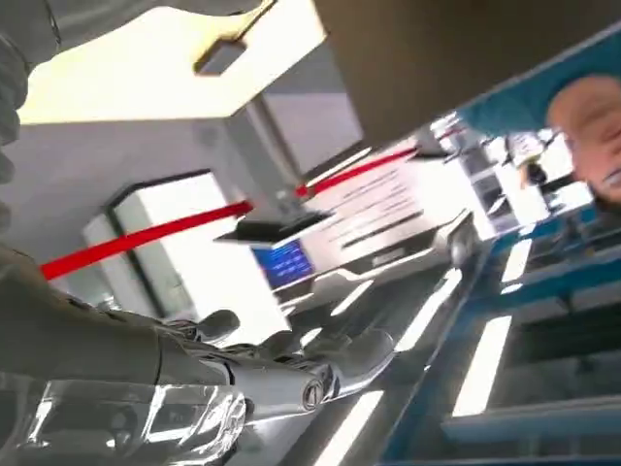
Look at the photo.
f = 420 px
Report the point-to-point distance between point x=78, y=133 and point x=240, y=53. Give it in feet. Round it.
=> 6
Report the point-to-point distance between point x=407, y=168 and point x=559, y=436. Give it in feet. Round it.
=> 15
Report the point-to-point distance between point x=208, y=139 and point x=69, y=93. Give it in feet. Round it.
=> 4
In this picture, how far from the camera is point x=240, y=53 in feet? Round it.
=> 2
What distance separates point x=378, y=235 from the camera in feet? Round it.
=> 22
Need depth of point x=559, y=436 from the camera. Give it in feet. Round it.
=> 8
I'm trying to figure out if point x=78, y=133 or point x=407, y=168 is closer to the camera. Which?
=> point x=78, y=133
